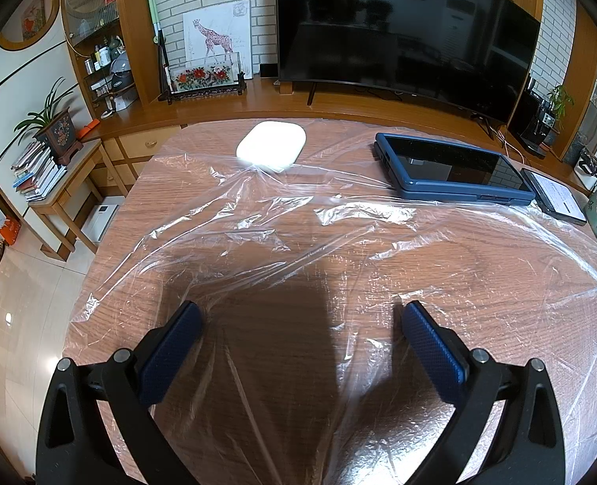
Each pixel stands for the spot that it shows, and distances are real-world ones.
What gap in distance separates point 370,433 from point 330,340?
0.05 metres

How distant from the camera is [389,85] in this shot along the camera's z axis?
864mm

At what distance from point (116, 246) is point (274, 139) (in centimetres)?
13.7

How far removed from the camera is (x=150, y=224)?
14.1 cm

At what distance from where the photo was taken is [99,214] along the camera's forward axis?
1244mm

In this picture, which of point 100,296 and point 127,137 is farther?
point 127,137

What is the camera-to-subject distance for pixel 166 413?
0.265 ft

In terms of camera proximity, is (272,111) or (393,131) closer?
(393,131)

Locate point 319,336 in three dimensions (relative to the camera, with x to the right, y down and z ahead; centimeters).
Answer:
(1.0, 4.4, 10.6)

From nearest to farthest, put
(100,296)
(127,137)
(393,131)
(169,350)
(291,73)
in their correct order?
(169,350) < (100,296) < (393,131) < (291,73) < (127,137)

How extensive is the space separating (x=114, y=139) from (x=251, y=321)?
145.2 centimetres

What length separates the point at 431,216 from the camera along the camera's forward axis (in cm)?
14.6

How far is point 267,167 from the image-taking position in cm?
16.1

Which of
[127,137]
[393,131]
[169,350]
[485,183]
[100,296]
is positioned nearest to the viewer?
[169,350]

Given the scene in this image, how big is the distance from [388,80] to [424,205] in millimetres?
1027

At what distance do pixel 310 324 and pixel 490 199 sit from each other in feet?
0.56

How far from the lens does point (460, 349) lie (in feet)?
0.22

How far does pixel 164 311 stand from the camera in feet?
0.36

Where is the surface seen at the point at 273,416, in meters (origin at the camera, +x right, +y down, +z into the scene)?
(-0.011, 0.075, 0.085)

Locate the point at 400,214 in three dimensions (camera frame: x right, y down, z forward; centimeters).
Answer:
(6.6, -1.8, 14.6)

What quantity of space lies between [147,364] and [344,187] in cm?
14.7

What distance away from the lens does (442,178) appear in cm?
14.5
